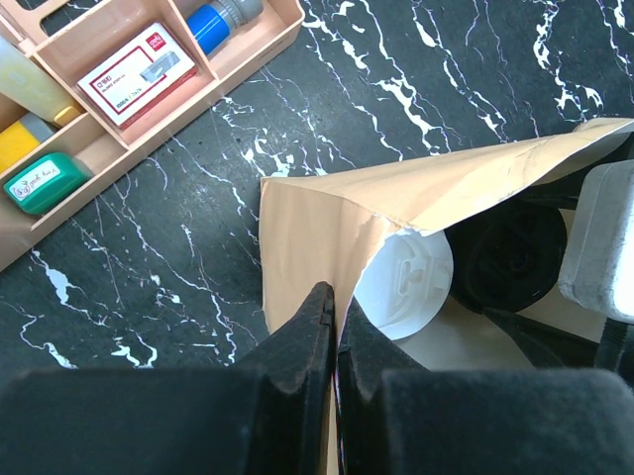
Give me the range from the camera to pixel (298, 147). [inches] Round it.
I'd estimate 14 in.
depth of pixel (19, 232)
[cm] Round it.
Maybe 28 cm.
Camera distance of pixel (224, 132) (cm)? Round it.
About 35 cm.
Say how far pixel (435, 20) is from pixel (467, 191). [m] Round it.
Estimated: 0.34 m.
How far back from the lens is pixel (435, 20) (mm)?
387 mm or so.
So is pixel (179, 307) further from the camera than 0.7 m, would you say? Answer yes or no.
No
